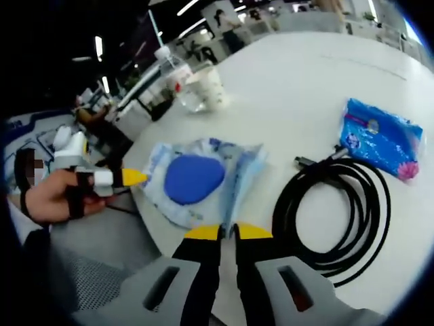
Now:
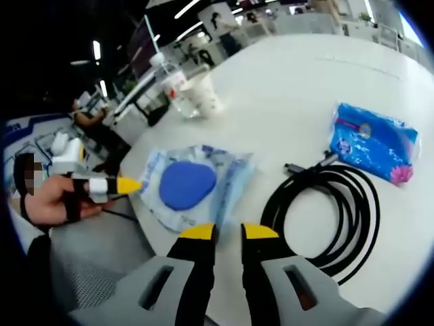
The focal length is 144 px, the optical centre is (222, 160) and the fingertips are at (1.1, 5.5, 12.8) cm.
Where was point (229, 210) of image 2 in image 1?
[238, 203]
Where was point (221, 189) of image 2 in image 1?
[230, 182]
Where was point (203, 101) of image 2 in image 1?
[210, 95]
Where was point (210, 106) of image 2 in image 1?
[217, 100]
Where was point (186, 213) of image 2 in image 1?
[193, 207]
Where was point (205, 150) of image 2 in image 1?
[213, 143]
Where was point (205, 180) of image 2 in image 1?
[212, 173]
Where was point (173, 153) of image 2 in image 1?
[179, 146]
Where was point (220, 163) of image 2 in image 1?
[229, 156]
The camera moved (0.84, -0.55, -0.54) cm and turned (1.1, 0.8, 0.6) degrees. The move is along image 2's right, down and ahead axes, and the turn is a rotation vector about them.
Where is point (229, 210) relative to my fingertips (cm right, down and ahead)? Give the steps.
Match in image 1: (238, 203)
Lens distortion: small
Corrected for the turn = (238, 203) rotated by (-1.1, -0.8, -0.6) degrees = (237, 206)
Disparity in x = 237 - 229 = 8 px, too small to triangulate
Depth by eye ~ 14.3 cm
Right of the camera ~ 0.6 cm
Down from the camera ~ 5.2 cm
From the fingertips = (right, down, depth) - fingertips = (0.6, 5.2, 14.3) - (1.1, 5.5, 12.8) = (-0.5, -0.3, 1.5) cm
Would the fingertips close on that exact spot? no
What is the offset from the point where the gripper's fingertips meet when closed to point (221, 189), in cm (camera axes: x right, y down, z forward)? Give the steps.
Match in image 1: (230, 182)
Lens distortion: small
Corrected for the turn = (230, 182) rotated by (-1.1, -0.8, -0.6) degrees = (228, 185)
Disparity in x = 228 - 221 = 7 px, too small to triangulate
Depth by eye ~ 16.5 cm
Right of the camera = (x - centre x) * depth / focal length = (221 - 222) * 16.5 / 144 = -0.1 cm
Down from the camera = (y - centre y) * depth / focal length = (189 - 160) * 16.5 / 144 = 3.3 cm
From the fingertips = (right, down, depth) - fingertips = (-0.1, 3.3, 16.5) - (1.1, 5.5, 12.8) = (-1.2, -2.2, 3.7) cm
Would the fingertips close on that exact spot? no
